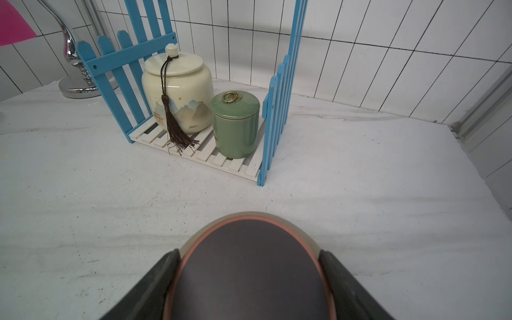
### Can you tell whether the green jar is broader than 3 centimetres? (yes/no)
Yes.

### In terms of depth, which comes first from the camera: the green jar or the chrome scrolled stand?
The green jar.

